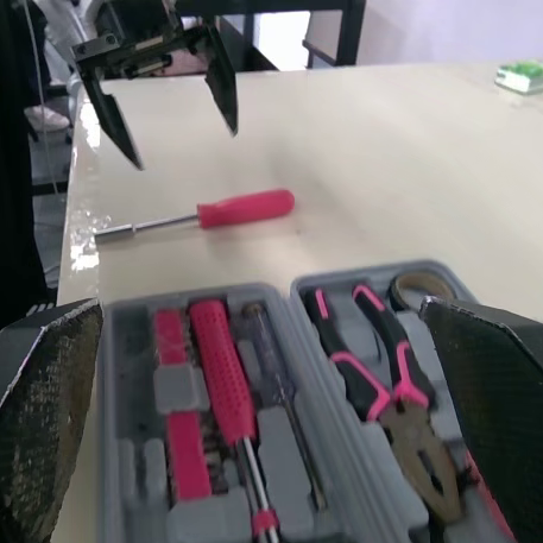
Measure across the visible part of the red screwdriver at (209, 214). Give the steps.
Physical span: about 17.5 cm
Endpoints: (96, 235), (293, 200)
Span in pixels = sqrt((293 - 96)^2 + (235 - 200)^2) = 200 px
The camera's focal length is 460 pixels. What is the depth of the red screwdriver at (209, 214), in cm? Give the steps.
Distance = focal length * physical span / span in pixels = 460 * 17.5 / 200 = 40.2 cm
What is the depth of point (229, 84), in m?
0.323
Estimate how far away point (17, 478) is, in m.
0.062
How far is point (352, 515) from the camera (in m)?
0.211
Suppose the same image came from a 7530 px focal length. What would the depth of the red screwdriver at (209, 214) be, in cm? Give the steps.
Distance = focal length * physical span / span in pixels = 7530 * 17.5 / 200 = 658.9 cm
